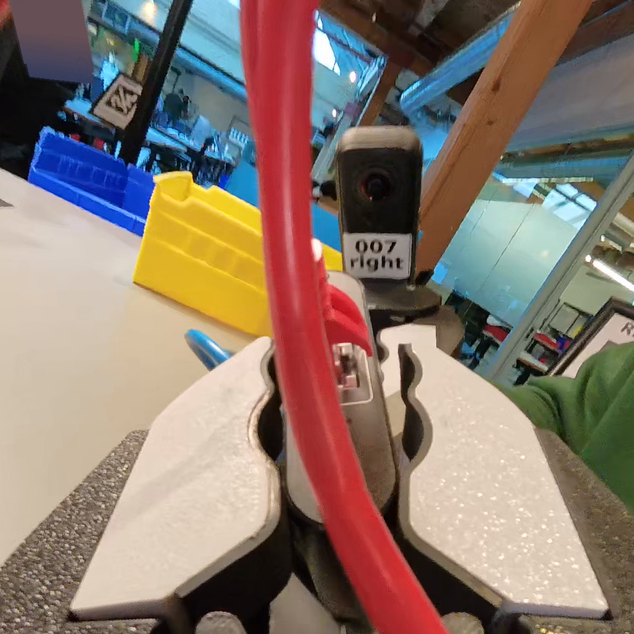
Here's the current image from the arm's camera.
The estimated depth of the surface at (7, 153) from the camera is 206 cm.
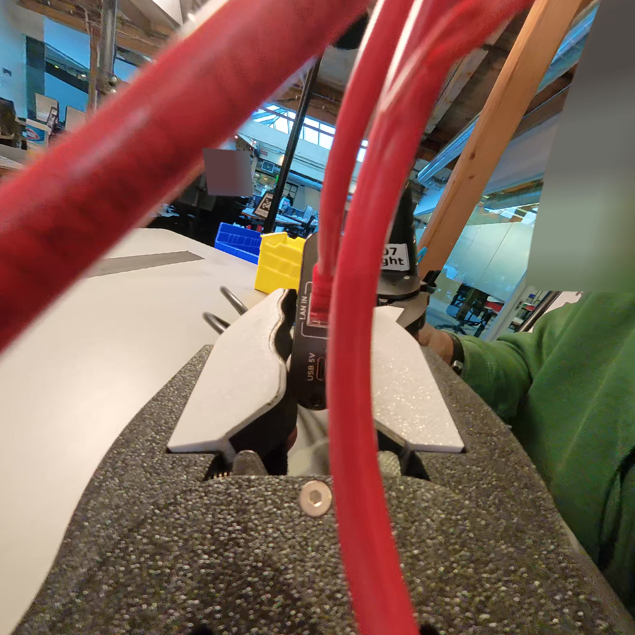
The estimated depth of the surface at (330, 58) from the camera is 400 cm.
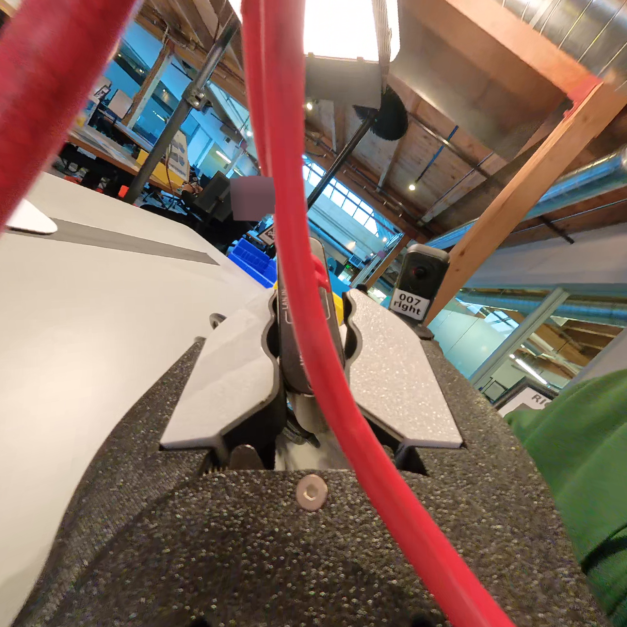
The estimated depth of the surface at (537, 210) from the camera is 235 cm.
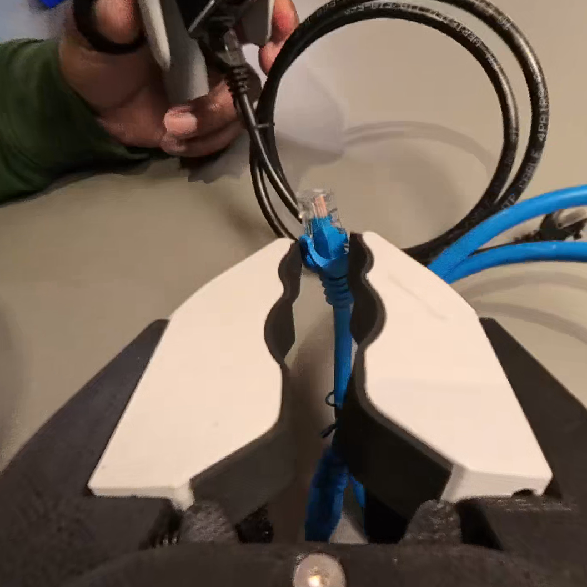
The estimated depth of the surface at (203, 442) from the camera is 7 cm.
